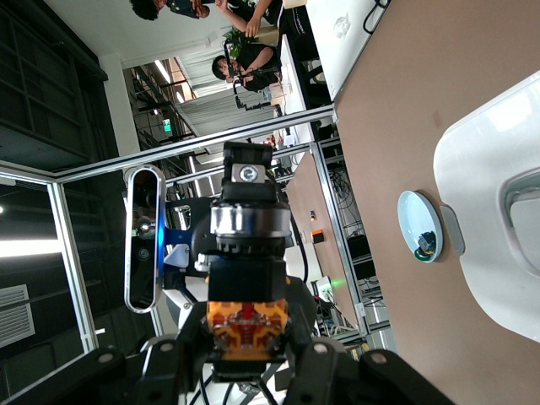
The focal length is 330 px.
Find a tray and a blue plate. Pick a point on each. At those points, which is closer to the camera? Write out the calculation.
Tray: at (489, 212), depth ≈ 32.9 cm
Blue plate: at (419, 226), depth ≈ 81.1 cm
Comparison: 32.9 < 81.1
Closer: tray
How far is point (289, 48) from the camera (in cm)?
211.9
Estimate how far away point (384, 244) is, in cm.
114.3
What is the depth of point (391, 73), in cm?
79.3
